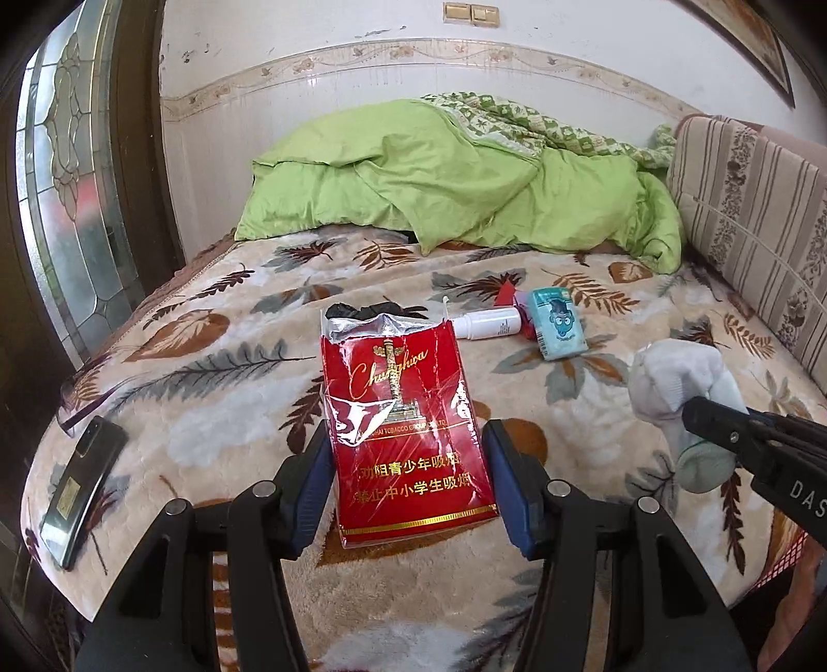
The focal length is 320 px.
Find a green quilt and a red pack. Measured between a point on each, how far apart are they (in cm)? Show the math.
Green quilt: at (486, 171), depth ≈ 57.1 cm
Red pack: at (412, 474), depth ≈ 9.8 cm
Offset across the image ≈ 42.5 cm
Depth offset = 57.1 − 9.8 = 47.3 cm
Distance = √(offset across the image² + depth offset²) = √(42.5² + 47.3²) = 63.6 cm
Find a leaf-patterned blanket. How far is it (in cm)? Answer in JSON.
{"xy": [211, 383], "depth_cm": 26.9}
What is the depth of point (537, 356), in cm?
31.5
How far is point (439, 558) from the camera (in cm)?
15.0
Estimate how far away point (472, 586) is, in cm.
13.4
